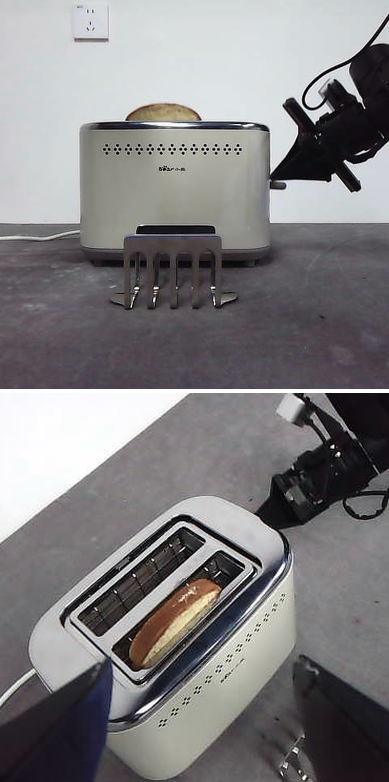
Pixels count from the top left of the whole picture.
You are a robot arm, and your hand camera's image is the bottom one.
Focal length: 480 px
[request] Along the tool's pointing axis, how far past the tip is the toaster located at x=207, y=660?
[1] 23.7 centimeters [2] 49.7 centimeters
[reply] 1
